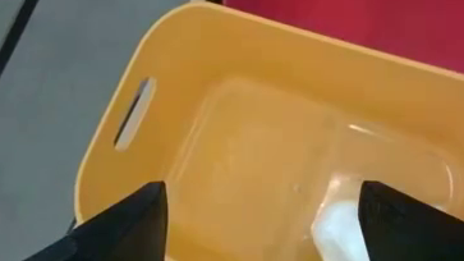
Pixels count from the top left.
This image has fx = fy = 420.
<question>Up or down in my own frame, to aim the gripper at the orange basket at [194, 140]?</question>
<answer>For pointing at the orange basket at [194, 140], the required vertical shift in the tool frame is down.</answer>
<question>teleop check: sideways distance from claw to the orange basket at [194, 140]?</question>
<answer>The off-center distance of the orange basket at [194, 140] from the gripper centerline is 3.2 centimetres left.</answer>
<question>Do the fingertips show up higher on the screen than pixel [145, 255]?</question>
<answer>Yes.</answer>
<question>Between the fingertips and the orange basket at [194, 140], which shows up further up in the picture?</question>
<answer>In the picture, the orange basket at [194, 140] appears further up.</answer>
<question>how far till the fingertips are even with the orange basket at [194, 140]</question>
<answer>The forward offset of the orange basket at [194, 140] from the gripper's fingertips along the gripper's axis is 17.9 centimetres.</answer>
